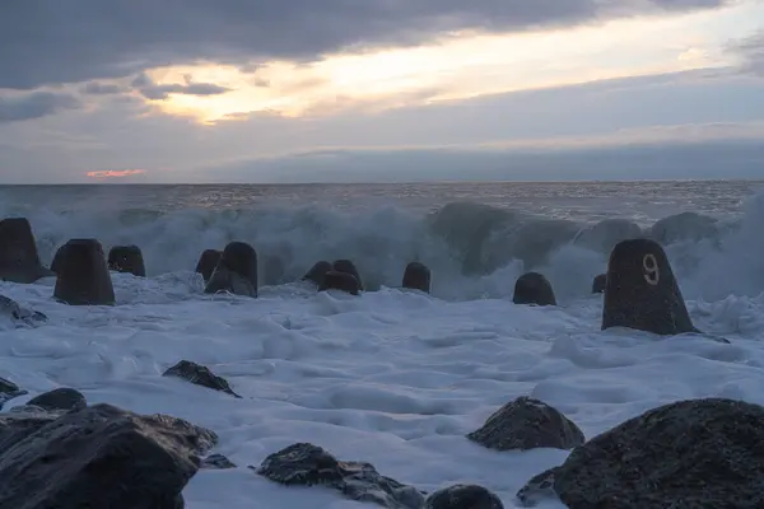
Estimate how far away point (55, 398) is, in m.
3.439
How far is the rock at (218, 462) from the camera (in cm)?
283.0
